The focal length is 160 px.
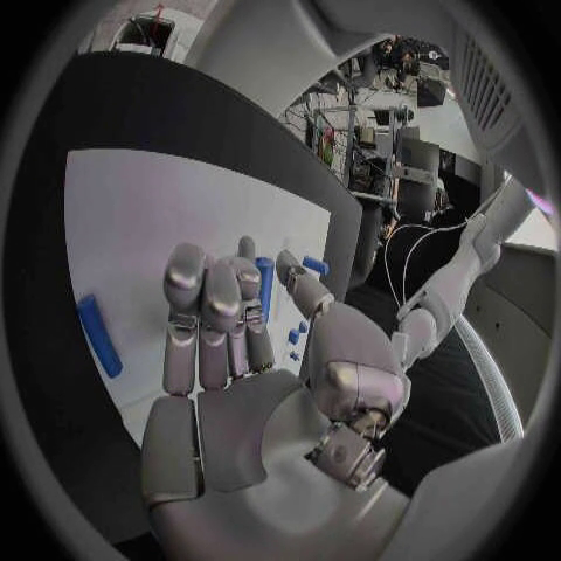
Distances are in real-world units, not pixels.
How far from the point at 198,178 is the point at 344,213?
39.9 cm

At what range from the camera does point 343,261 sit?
0.51m

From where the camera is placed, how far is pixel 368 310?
80.66 inches

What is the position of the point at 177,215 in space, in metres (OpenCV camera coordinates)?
(-0.078, -0.040, 0.104)

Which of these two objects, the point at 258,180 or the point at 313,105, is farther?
the point at 313,105

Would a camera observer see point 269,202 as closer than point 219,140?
No

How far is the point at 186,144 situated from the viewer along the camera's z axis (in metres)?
0.09

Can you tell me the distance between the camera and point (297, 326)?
325 millimetres

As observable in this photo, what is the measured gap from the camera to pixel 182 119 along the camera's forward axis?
84 millimetres

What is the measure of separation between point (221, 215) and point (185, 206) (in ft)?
0.12

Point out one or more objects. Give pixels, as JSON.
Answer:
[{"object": "blue cylinder", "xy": [264, 286]}]

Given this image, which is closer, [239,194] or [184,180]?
[184,180]

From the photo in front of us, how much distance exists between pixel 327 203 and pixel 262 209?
193mm

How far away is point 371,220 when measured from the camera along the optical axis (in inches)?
48.02

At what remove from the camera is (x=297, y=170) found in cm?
20.2

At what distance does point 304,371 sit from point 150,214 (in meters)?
0.56

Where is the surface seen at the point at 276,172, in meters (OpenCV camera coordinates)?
(0.000, -0.105, 0.174)

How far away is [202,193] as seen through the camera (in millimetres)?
115
